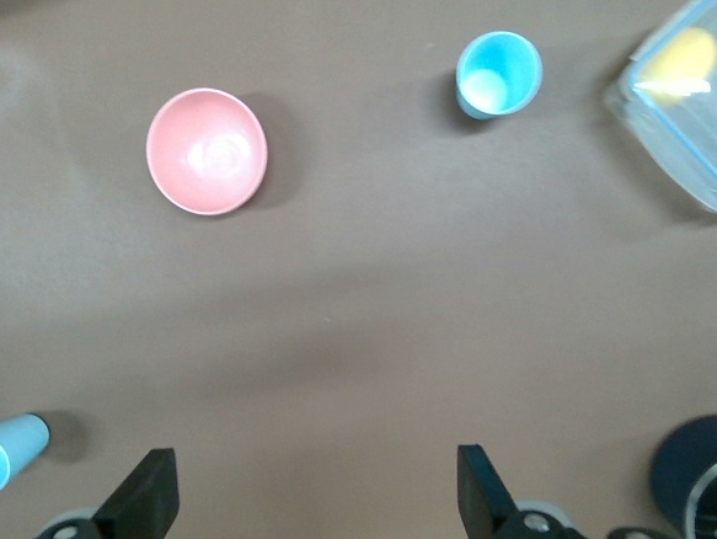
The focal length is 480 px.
Q: Give the depth of the surface at (x=43, y=28) relative to the camera.
A: The surface at (x=43, y=28) sits about 56.3 centimeters away.
Q: distance from the surface at (x=415, y=11) to the surface at (x=525, y=129)?
A: Around 17.9 centimeters, point to point.
Q: how about the surface at (x=544, y=522), is it farther than 14 centimeters from the camera
A: nope
Q: Report the depth value at the surface at (x=415, y=11).
A: Maybe 52.8 centimeters.
